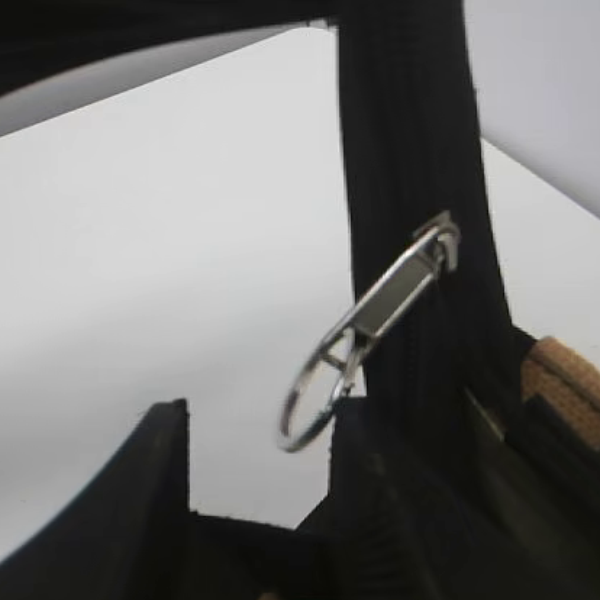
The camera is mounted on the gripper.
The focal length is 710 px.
the bag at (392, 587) left/right of gripper: Right
depth to the bag: 8 centimeters
